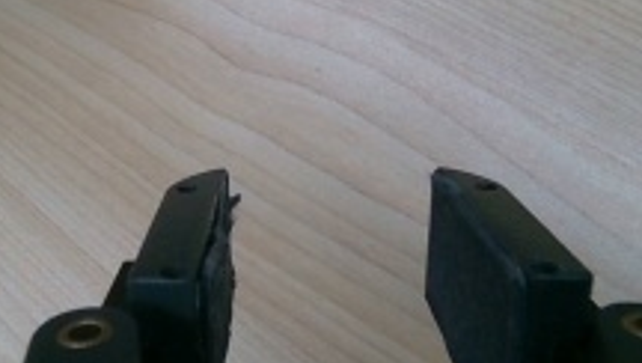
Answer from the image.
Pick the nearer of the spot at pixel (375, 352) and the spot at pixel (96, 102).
the spot at pixel (375, 352)

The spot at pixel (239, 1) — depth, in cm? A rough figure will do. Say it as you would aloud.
twenty centimetres

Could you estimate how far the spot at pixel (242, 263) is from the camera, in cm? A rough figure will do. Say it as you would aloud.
seventeen centimetres

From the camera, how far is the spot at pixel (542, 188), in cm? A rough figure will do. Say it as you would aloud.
seventeen centimetres

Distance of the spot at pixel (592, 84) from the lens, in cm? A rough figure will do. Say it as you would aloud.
eighteen centimetres

